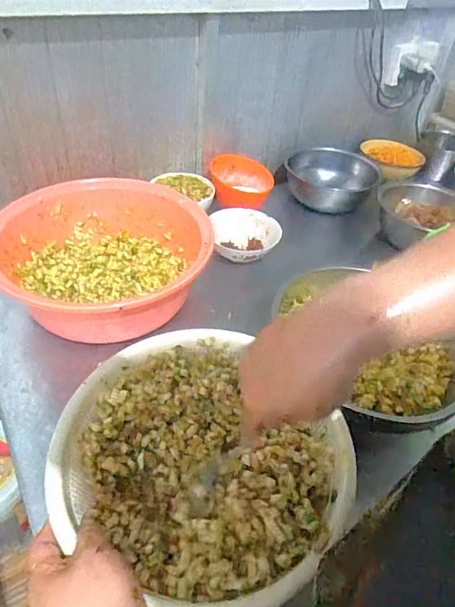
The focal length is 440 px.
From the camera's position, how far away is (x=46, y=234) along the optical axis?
0.764 metres

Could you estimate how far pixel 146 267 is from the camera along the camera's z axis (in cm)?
75.8

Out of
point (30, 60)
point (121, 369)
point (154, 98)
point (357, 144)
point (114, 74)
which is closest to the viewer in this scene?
point (121, 369)

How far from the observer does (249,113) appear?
102.3 cm

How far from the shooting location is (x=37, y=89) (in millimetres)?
720

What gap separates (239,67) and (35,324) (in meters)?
0.661

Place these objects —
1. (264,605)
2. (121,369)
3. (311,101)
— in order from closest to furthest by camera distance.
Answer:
(264,605) → (121,369) → (311,101)

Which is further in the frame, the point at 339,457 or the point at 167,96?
the point at 167,96

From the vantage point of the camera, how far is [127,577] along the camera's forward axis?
30.7 cm

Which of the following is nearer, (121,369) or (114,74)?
(121,369)

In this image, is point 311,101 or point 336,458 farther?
point 311,101

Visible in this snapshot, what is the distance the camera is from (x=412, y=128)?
1300mm

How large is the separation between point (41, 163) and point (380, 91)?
0.902m

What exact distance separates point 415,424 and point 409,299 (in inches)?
10.40

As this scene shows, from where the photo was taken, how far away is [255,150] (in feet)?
3.646

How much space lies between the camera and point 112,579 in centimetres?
30.0

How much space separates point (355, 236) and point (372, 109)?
367 millimetres

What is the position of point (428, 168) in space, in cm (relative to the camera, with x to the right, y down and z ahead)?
(57.4, -38.5, 124.8)

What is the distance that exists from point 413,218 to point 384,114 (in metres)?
0.440

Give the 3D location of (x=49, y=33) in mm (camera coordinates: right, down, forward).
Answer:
(-270, -410, 665)

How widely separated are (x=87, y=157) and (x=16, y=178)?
0.134 meters

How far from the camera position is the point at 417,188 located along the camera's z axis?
40.13 inches

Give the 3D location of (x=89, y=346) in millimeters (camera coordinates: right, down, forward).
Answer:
(-207, 64, 657)
